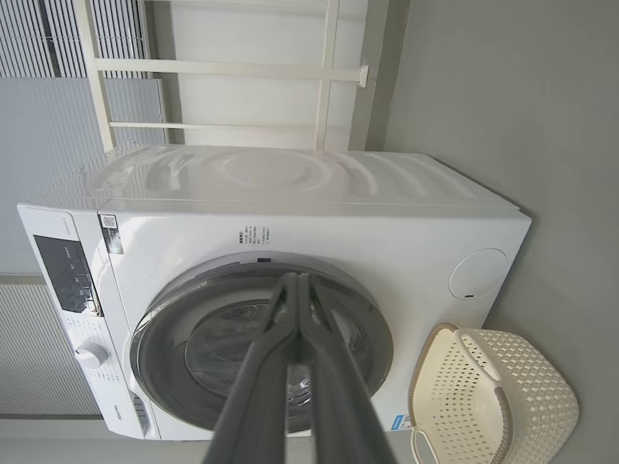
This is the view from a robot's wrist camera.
between the spot at x=515, y=95 and the spot at x=405, y=224 which is further from camera
Reply in plain English.
Answer: Between the spot at x=515, y=95 and the spot at x=405, y=224, the more distant from the lens is the spot at x=515, y=95.
I'd like the distance from the camera to the spot at x=131, y=280. Reply in plain English.
Answer: The camera sees the spot at x=131, y=280 at a depth of 47.7 cm.
How far away from the viewer does the spot at x=492, y=348 sit? Reply in plain English.
Answer: The estimated depth of the spot at x=492, y=348 from the camera is 48.9 cm.
What's the camera's distance to the spot at x=578, y=115? Reply in plain English.
Answer: From the viewpoint of this photo, the spot at x=578, y=115 is 46.2 cm away.
If you stretched a string from the spot at x=578, y=115 straight to the spot at x=515, y=95, how long would it be? Reply in plain English.
Answer: The spot at x=515, y=95 lies at a distance from the spot at x=578, y=115 of about 14.7 cm.
